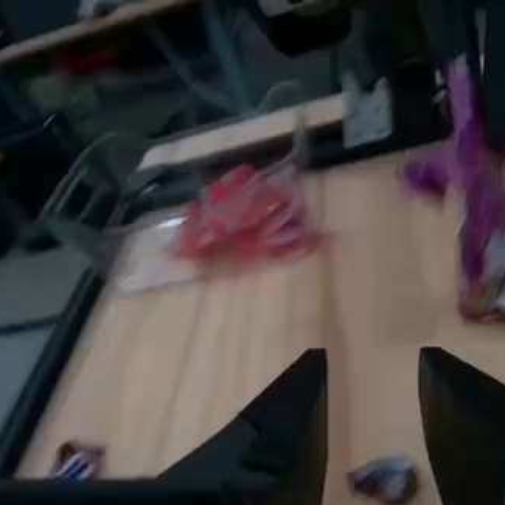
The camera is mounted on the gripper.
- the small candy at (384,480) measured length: 3.9 centimeters
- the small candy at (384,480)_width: 2.3 centimeters
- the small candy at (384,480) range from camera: 28.3 centimeters
